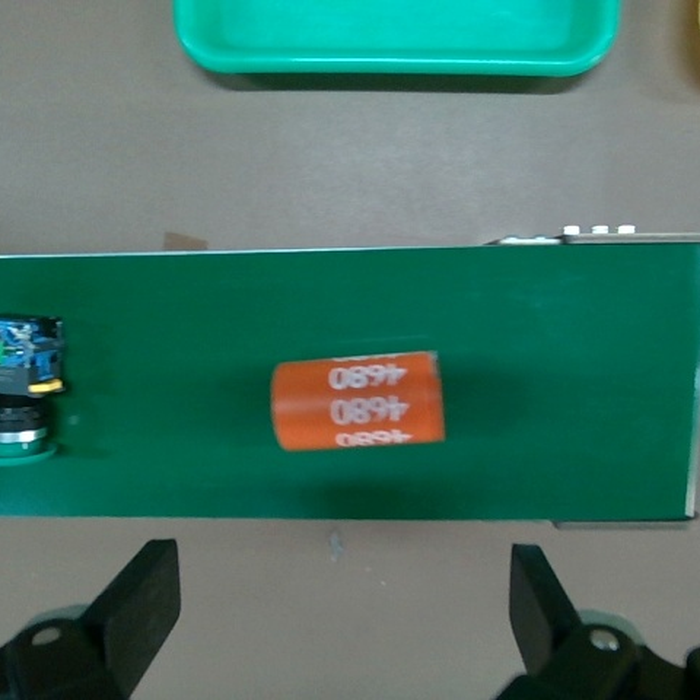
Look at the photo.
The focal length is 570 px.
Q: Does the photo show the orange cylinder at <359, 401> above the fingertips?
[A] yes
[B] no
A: [A]
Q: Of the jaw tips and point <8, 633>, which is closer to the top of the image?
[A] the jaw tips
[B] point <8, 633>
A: [A]
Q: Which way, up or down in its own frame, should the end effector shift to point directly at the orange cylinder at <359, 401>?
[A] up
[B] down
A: [A]
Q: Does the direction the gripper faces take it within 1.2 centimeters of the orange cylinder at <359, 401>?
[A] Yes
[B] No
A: [B]
